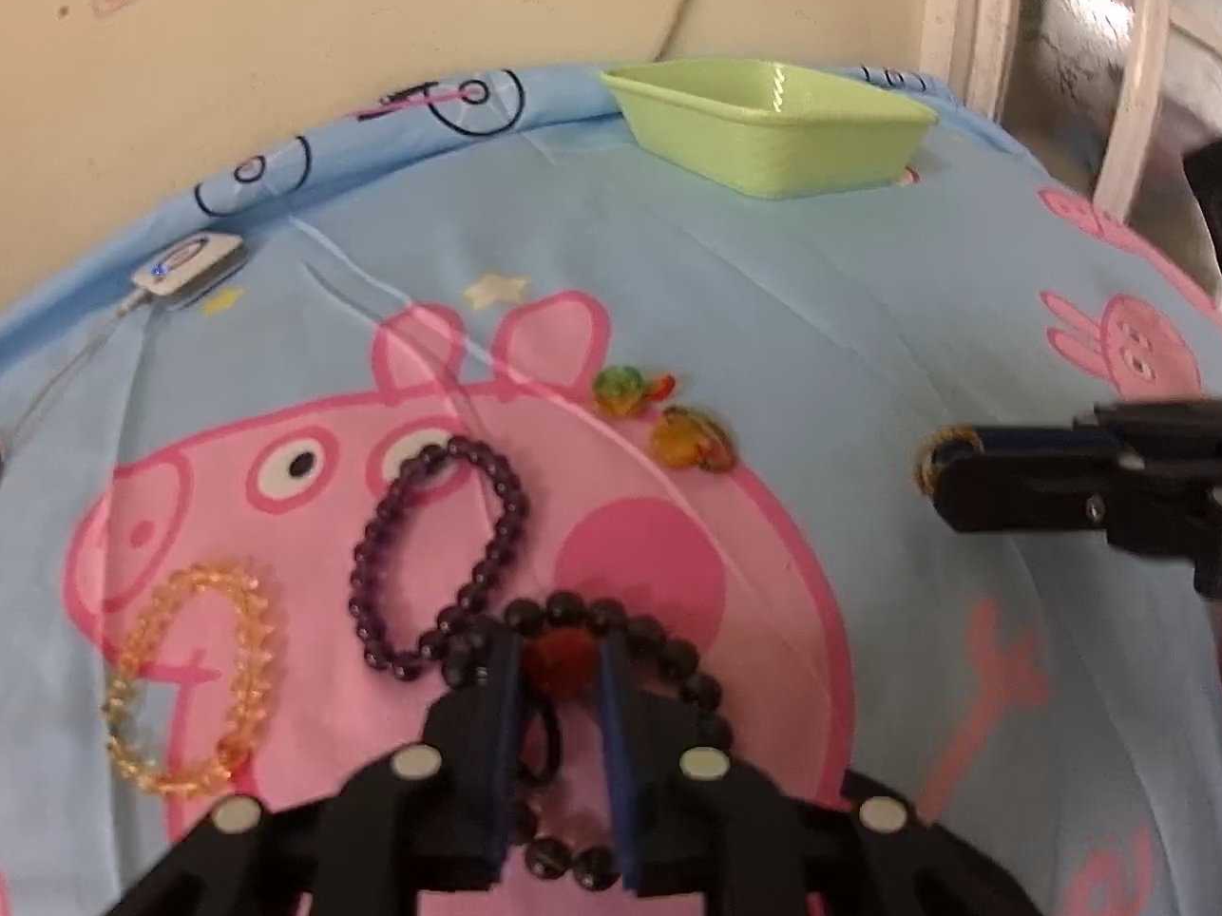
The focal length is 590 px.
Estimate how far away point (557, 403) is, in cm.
17.8
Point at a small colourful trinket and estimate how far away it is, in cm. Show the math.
Position in the image: (622, 388)
Endpoints: (592, 391), (673, 391)
Size in the image = 673 - 592 = 81 px
Real size ≈ 2.4 cm
Depth = focal length · real size / size in the image = 590 · 2.4 / 81 = 17.5 cm
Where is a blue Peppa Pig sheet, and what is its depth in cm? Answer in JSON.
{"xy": [464, 246], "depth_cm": 24.7}
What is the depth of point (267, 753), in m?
0.120
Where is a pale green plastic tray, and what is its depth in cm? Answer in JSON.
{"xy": [760, 126], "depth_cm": 21.7}
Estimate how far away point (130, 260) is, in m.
0.283
